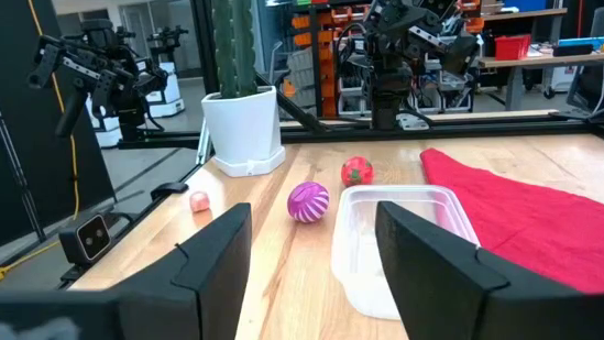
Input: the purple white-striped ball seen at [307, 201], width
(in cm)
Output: 5.4 cm
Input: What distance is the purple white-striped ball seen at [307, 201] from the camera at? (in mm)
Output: 443 mm
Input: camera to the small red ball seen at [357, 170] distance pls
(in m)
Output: 0.510 m
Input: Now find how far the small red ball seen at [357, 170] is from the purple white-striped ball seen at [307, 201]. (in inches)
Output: 4.3 in
